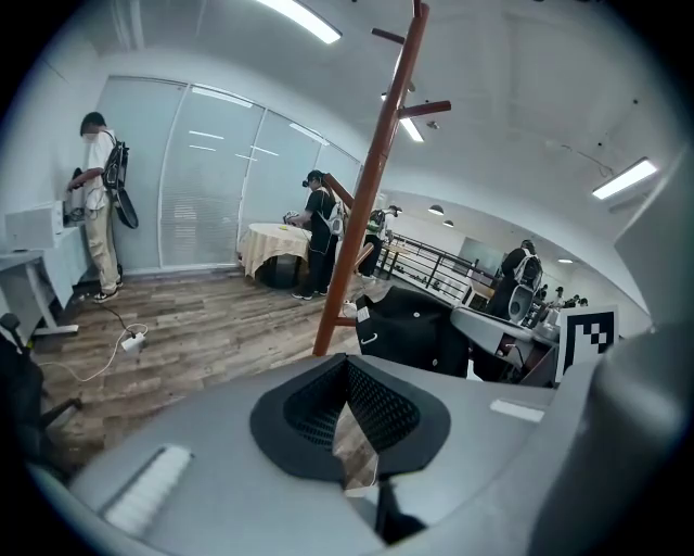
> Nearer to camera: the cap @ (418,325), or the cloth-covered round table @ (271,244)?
Between the cap @ (418,325) and the cloth-covered round table @ (271,244), the one that comes first in depth is the cap.
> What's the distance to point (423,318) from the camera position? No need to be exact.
From where the picture was taken, point (423,318) is about 191 millimetres away.
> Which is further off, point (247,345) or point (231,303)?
Of point (247,345) and point (231,303), the camera is farther from point (231,303).
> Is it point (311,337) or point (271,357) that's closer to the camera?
The nearer to the camera, of point (311,337) and point (271,357), is point (271,357).
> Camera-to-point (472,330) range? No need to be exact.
From where the picture was taken, point (472,330) is about 159 millimetres away.
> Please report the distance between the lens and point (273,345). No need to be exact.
The depth of point (273,345) is 1250 millimetres.
